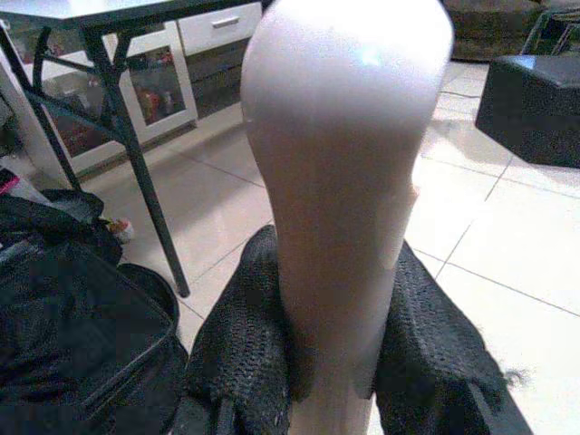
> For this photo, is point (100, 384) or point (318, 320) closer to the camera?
point (318, 320)
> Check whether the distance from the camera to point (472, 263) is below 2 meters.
yes
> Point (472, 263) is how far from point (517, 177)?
about 0.503 meters
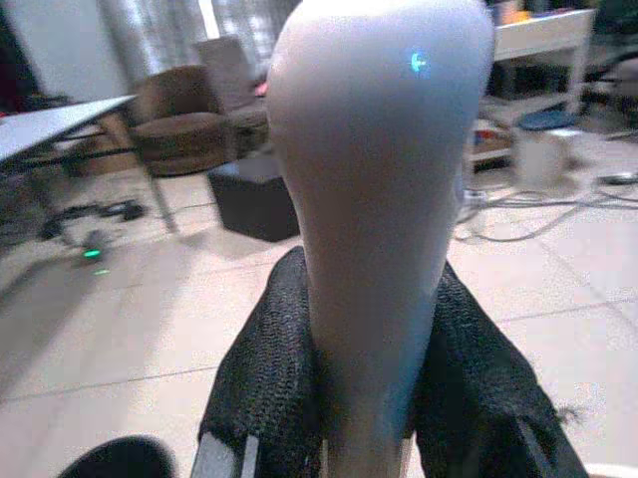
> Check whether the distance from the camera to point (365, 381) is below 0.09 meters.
yes
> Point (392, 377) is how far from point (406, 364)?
about 0.003 meters
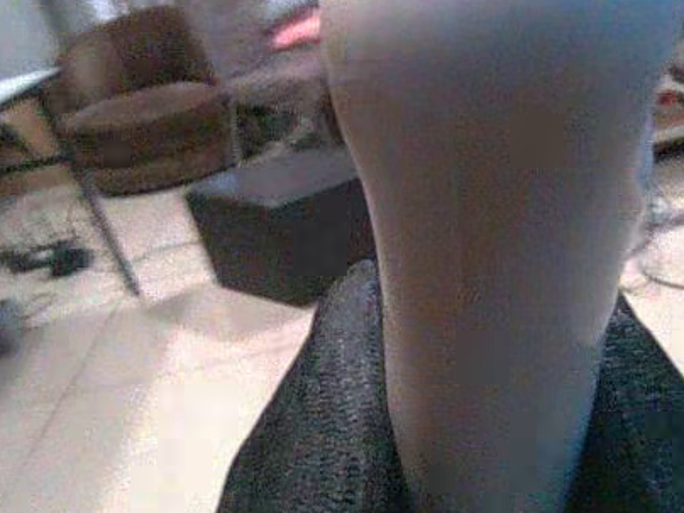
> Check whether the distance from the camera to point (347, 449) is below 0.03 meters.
no
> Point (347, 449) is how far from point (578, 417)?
about 0.020 meters
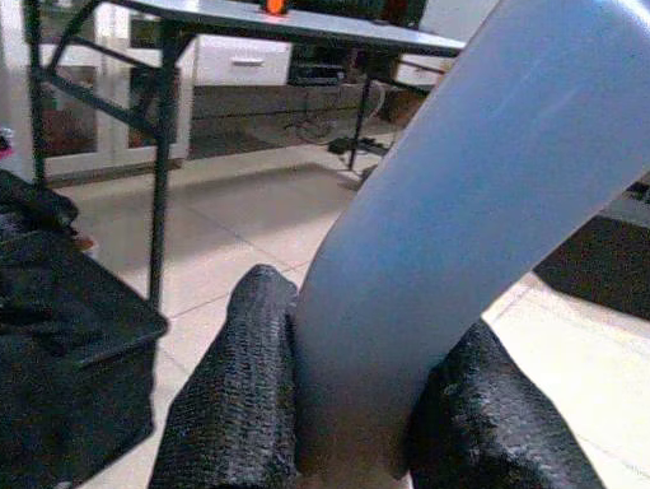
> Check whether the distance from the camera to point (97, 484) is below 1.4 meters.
yes
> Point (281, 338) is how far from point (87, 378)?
about 0.682 meters
